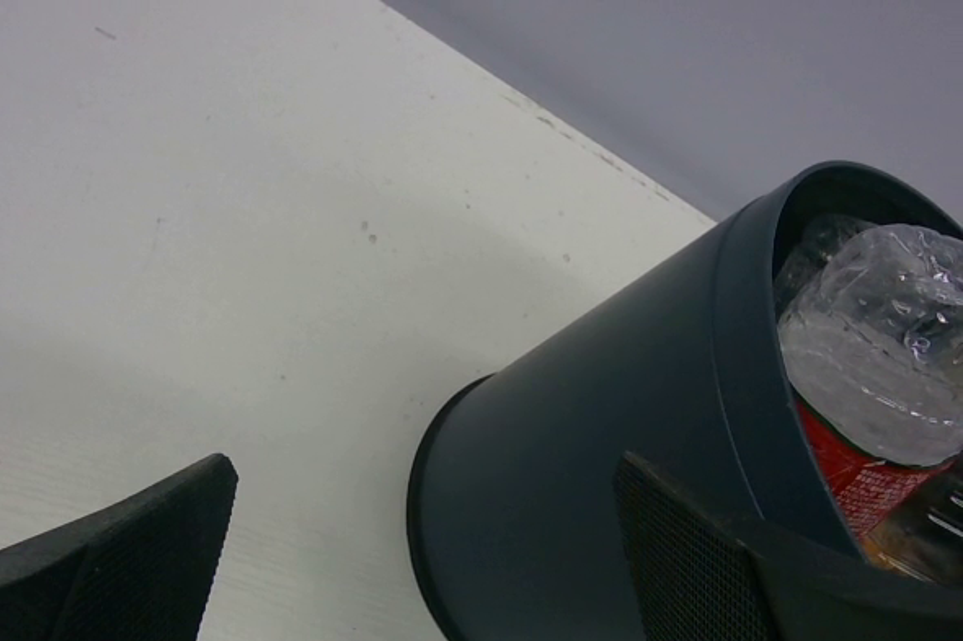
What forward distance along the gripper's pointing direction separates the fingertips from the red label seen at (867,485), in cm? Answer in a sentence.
The gripper's remaining advance to be level with the red label seen at (867,485) is 2.7 cm.
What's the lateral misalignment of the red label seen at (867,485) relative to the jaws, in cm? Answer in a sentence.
Compared with the fingertips, the red label seen at (867,485) sits off to the side by 13.6 cm right.
